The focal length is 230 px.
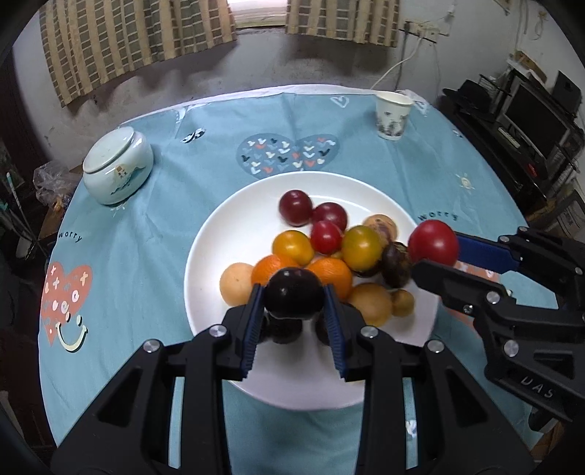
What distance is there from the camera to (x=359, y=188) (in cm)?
25.9

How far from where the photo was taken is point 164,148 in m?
0.339

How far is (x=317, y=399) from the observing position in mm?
146

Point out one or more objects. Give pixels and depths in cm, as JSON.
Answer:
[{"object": "lidded pale ceramic jar", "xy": [117, 166], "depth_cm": 24.1}, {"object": "blue tablecloth", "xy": [146, 233], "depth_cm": 25.0}, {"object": "tomato", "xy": [433, 243], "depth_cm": 9.9}, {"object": "paper cup", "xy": [391, 114], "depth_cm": 32.7}, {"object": "white plate", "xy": [219, 233], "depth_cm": 23.2}, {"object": "dark purple plum", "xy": [294, 292], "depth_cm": 11.1}]

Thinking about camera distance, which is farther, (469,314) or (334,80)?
(334,80)

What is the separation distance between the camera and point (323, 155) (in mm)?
335

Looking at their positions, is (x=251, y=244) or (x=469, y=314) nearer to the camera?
(x=469, y=314)

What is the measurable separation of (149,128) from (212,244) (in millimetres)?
381

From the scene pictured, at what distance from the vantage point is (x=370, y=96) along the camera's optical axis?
0.446 metres

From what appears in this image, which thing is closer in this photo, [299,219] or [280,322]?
[280,322]

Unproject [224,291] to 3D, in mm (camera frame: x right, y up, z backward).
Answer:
(-62, -55, -193)

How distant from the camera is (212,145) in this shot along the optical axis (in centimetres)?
34.5

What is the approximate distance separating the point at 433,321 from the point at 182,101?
111.5 centimetres

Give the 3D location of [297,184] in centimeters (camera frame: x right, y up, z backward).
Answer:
(0.6, 5.7, -26.7)

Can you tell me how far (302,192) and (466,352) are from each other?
277mm

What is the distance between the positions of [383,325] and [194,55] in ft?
3.422

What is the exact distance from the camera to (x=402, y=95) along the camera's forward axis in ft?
1.080

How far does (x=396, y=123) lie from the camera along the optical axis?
33.7 cm
